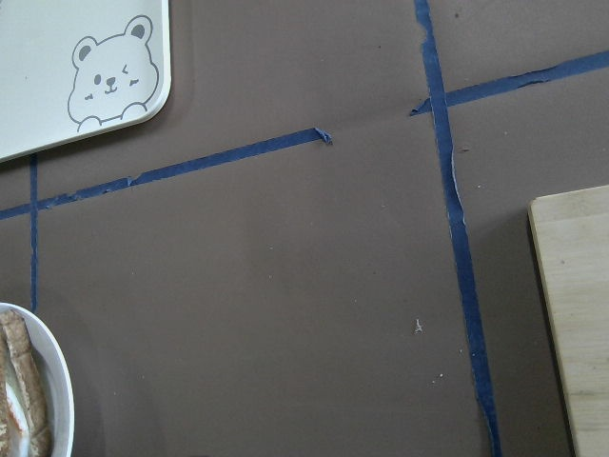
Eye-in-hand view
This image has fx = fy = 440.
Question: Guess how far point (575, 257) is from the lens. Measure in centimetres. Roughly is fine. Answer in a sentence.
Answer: The camera is separated from point (575, 257) by 25 cm.

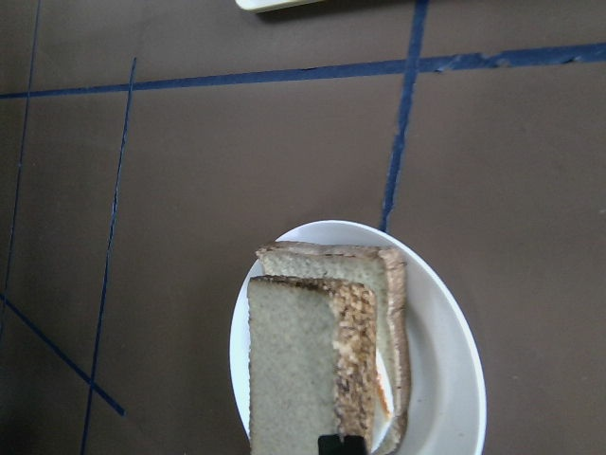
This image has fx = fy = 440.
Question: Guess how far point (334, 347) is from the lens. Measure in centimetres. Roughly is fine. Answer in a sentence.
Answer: The camera is separated from point (334, 347) by 15 cm.

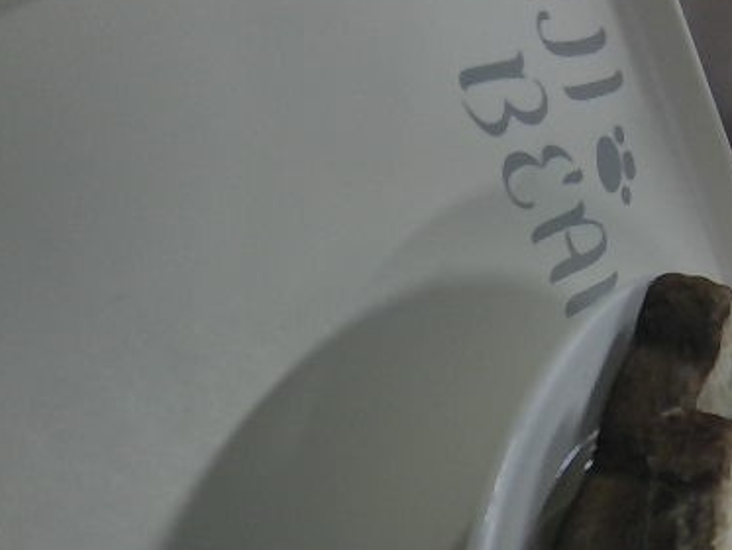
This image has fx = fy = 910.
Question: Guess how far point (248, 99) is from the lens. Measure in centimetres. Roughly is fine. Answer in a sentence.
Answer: The camera is separated from point (248, 99) by 16 cm.

